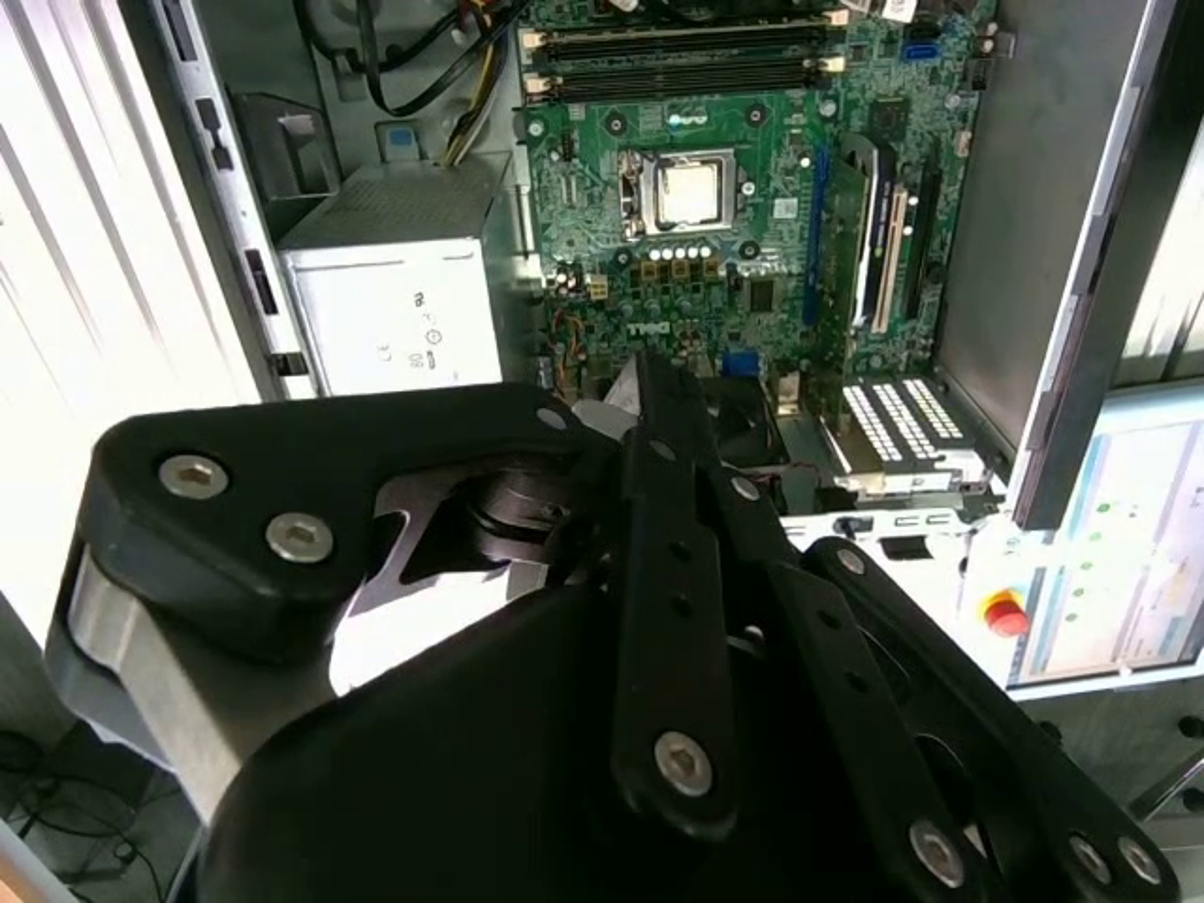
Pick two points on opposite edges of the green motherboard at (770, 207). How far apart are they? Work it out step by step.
Actual size ~ 24.3 cm
Edge pixels: (533, 207), (956, 207)
Apparent size = 956 - 533 = 423 px
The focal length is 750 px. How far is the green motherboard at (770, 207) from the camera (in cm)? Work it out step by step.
Depth = focal length * actual size / apparent size = 750 * 24.3 / 423 = 43.1 cm
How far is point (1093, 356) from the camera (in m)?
0.306
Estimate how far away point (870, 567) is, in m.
0.121
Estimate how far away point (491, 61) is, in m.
0.374
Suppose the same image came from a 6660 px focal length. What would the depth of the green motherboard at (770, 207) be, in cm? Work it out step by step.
Depth = focal length * actual size / apparent size = 6660 * 24.3 / 423 = 382.6 cm
